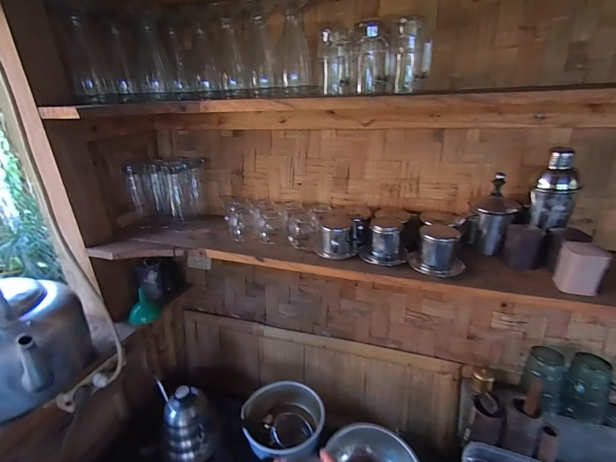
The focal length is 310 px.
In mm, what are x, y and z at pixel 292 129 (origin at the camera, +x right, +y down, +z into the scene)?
(-41, -249, 760)

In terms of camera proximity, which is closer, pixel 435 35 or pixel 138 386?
pixel 435 35

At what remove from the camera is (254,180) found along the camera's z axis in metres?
0.845

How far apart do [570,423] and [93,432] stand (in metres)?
1.134

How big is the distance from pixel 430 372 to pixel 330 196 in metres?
0.508

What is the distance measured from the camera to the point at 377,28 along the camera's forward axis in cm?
61.0

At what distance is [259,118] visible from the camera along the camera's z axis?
763mm

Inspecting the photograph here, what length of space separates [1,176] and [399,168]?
250.0 centimetres

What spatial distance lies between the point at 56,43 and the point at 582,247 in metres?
1.025

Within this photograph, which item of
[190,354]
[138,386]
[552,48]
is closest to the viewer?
[552,48]

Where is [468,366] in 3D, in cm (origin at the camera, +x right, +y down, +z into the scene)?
(39.2, 33.4, 77.7)

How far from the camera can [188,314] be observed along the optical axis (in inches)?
39.28

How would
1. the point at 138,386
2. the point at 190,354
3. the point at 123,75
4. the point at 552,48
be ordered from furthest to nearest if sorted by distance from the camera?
the point at 190,354 > the point at 138,386 > the point at 123,75 > the point at 552,48

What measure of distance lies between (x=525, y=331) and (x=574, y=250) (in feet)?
0.986

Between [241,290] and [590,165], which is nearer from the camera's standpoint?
[590,165]

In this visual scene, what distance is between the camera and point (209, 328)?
3.241 ft

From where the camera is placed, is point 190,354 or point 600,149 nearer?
point 600,149

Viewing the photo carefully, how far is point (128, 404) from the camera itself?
868 mm

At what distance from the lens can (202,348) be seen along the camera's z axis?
1020 millimetres

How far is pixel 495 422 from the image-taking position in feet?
2.137

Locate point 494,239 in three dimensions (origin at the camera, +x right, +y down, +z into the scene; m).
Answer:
(0.370, 0.017, 0.633)

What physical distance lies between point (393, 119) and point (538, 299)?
42.9 centimetres

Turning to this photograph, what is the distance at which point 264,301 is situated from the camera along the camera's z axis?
3.035ft
